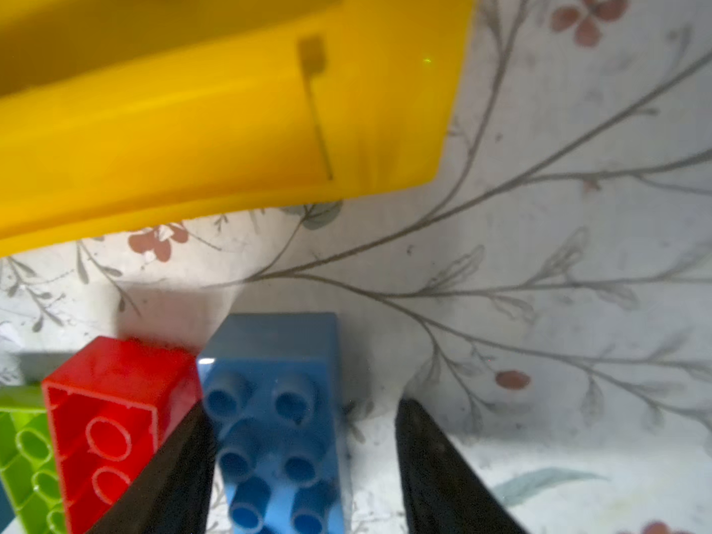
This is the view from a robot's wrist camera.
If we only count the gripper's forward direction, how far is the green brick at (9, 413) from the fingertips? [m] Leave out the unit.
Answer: 0.012
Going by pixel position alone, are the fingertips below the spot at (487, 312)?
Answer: yes
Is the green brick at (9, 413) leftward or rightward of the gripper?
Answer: left
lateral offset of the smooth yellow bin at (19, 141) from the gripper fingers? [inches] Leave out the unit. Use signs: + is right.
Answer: -1.5
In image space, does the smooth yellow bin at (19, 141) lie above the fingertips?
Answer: yes
